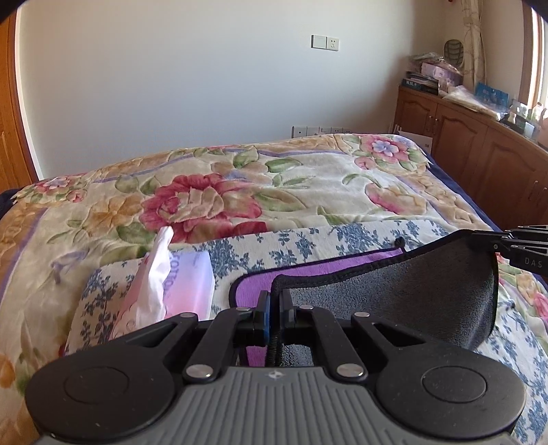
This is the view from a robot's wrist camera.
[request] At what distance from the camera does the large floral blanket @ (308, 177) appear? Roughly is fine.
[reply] Seen from the camera, the large floral blanket @ (308, 177) lies at a depth of 63cm.
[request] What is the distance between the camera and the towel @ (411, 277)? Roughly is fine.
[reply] The towel @ (411, 277) lies at roughly 21cm from the camera.
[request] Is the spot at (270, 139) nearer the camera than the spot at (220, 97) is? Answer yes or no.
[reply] No.
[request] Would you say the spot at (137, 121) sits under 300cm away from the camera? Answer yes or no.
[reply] Yes.
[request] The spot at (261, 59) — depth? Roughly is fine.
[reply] From where the picture was taken, the spot at (261, 59) is about 116cm away.
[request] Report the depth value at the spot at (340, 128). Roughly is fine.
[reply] The spot at (340, 128) has a depth from the camera of 153cm.
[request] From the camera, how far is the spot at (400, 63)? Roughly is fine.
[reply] The image puts the spot at (400, 63) at a depth of 127cm.
